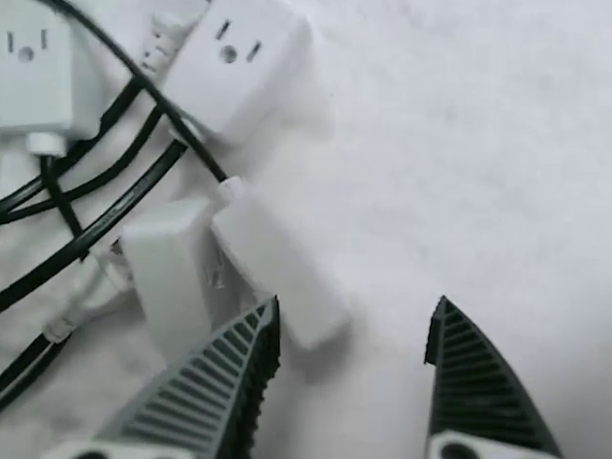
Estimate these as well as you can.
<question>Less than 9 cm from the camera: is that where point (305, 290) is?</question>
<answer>No</answer>
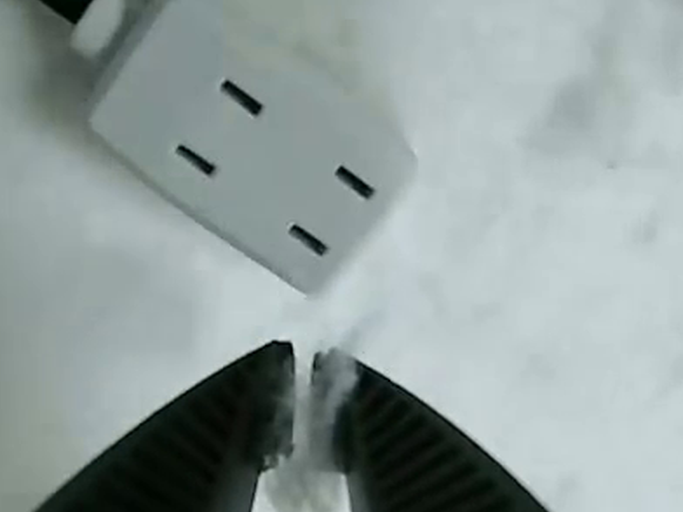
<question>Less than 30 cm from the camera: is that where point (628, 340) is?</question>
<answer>Yes</answer>
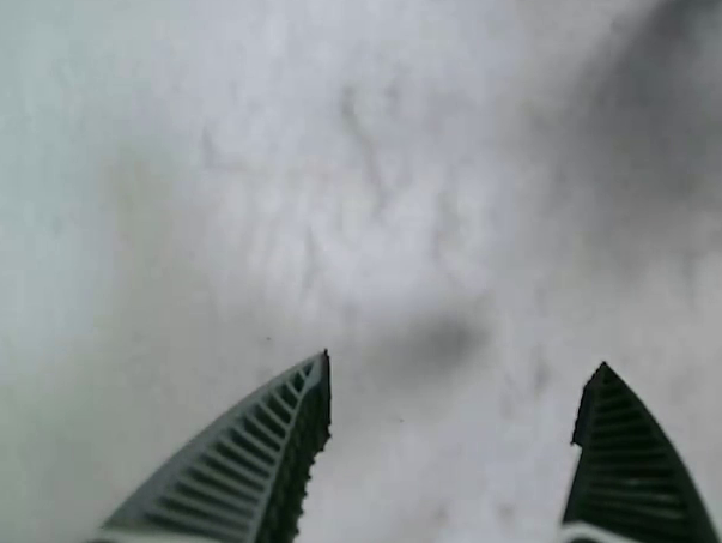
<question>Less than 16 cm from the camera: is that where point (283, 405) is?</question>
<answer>Yes</answer>
